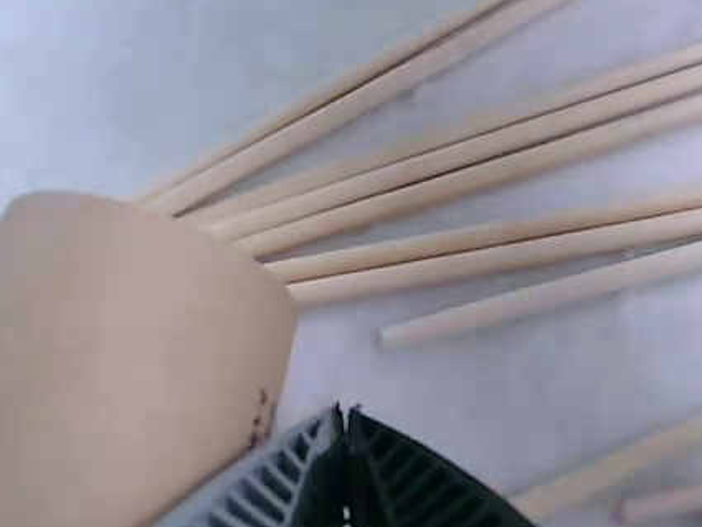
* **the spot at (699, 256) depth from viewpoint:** 16.4 centimetres
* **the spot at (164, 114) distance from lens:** 19.9 centimetres
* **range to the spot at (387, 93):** 19.2 centimetres
